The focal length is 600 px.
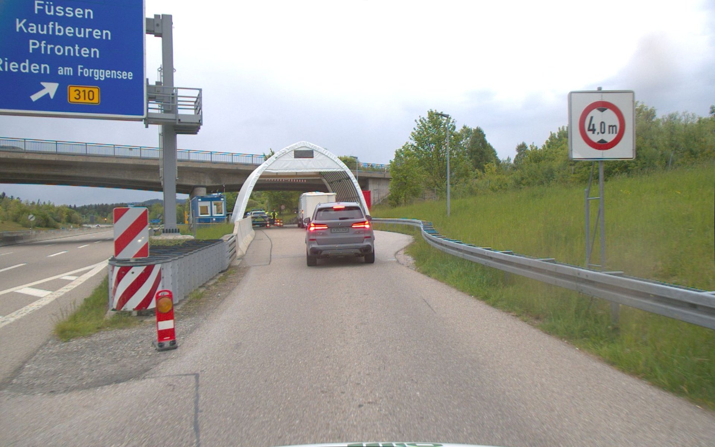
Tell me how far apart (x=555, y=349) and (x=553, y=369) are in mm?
925

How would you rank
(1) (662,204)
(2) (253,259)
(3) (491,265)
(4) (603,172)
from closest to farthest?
(3) (491,265) → (1) (662,204) → (2) (253,259) → (4) (603,172)

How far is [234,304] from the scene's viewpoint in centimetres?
1114

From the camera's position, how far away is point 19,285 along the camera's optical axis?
54.6 feet

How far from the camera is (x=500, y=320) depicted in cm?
833

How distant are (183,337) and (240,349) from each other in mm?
1360

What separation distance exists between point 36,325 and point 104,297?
5.99ft

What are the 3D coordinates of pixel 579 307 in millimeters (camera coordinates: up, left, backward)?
(-1074, -2781, -7731)

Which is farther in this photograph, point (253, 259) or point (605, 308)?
point (253, 259)

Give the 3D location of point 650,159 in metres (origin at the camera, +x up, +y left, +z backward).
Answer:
(2.65, -13.20, -27.64)

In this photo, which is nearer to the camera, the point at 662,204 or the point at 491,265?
the point at 491,265

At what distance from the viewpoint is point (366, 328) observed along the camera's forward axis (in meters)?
8.13

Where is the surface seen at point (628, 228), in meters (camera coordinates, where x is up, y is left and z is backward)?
(-0.16, -5.40, -12.27)

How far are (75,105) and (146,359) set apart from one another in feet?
56.0

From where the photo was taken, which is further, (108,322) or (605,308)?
(108,322)

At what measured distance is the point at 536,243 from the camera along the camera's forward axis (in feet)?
42.6

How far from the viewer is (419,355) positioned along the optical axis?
6.59m

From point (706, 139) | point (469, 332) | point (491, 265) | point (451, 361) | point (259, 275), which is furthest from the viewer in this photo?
point (706, 139)

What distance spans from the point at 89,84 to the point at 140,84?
68.1 inches

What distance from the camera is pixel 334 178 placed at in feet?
184

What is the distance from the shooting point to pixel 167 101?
77.9ft

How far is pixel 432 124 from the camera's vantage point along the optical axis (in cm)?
6532

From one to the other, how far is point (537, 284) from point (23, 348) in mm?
7727
